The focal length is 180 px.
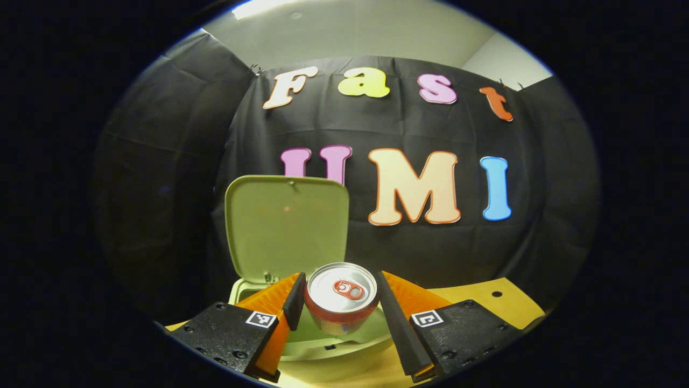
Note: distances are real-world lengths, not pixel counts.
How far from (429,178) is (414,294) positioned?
54.9cm

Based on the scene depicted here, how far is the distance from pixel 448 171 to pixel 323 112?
1.829 ft

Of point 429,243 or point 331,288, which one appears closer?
point 331,288

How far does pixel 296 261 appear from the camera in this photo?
0.26 m

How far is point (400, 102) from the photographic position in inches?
23.31

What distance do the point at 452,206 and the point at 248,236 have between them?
0.62 m

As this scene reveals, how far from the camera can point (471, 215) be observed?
1.695ft

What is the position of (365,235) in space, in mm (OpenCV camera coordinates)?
(78, 156, 606)

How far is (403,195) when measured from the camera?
0.57m

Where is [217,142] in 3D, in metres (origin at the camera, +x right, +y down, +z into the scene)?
(-0.595, -0.294, 0.606)

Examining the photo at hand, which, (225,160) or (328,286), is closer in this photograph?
(328,286)

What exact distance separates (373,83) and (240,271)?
2.869 feet

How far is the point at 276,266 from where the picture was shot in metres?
0.24

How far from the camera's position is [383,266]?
600 mm

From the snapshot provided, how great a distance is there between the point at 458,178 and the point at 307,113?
0.68 m

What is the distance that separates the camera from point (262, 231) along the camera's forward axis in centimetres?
22.4

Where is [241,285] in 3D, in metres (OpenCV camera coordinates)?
(-0.161, 0.157, 0.202)

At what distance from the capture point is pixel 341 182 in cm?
61.3

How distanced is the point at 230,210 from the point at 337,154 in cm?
47.6

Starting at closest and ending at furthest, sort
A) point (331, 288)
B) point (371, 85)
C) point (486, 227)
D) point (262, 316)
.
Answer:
1. point (262, 316)
2. point (331, 288)
3. point (486, 227)
4. point (371, 85)

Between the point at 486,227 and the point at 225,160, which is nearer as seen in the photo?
the point at 486,227

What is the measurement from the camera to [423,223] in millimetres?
560

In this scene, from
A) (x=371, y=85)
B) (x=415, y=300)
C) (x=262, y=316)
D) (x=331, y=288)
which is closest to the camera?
(x=262, y=316)
